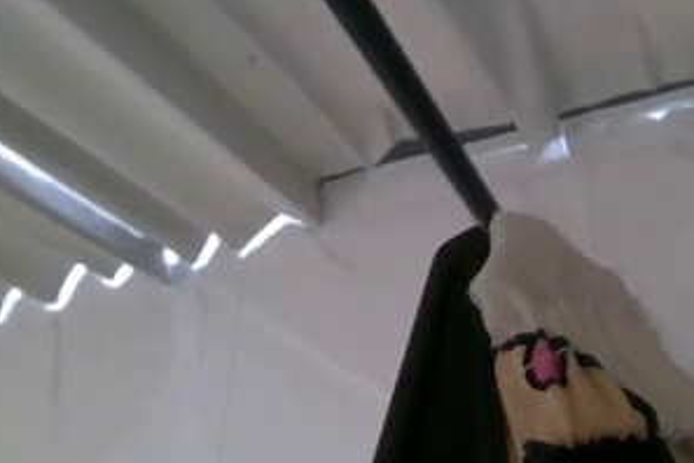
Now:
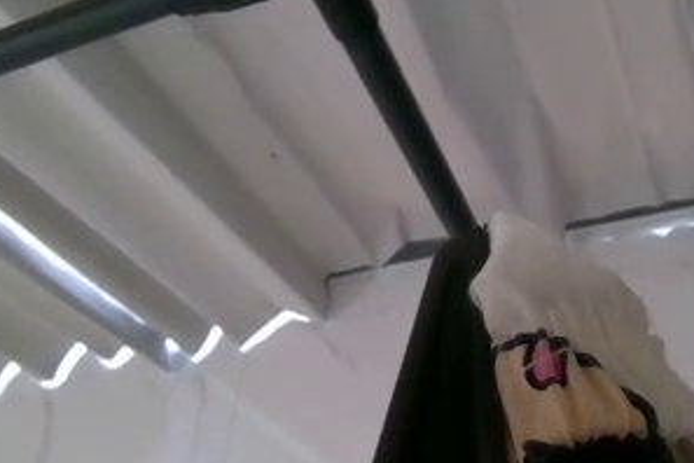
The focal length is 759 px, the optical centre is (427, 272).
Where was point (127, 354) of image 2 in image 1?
[127, 271]
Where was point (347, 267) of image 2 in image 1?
[338, 171]
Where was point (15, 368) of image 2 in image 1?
[17, 293]
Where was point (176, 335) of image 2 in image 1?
[173, 244]
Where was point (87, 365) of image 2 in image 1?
[89, 286]
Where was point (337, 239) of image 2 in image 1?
[326, 142]
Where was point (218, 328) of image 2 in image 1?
[215, 235]
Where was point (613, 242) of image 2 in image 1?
[607, 129]
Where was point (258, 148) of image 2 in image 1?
[237, 54]
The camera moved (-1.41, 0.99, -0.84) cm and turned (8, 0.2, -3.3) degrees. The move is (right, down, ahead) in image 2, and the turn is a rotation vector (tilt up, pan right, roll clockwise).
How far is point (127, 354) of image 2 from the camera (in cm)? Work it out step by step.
In image 1: (127, 271)
Lens distortion: small
With the camera's turn undone = (127, 271) rotated by (-8, -0.2, 3.3) degrees = (119, 360)
Disparity in x = 119 − 127 = -8 px, too small to triangulate
Depth by eye ≈ 183.4 cm
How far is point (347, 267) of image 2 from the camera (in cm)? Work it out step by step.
In image 1: (338, 171)
Lens distortion: small
With the camera's turn undone = (338, 171) rotated by (-8, -0.2, 3.3) degrees = (339, 273)
Disparity in x = 339 − 347 = -8 px, too small to triangulate
Depth by eye ≈ 171.4 cm
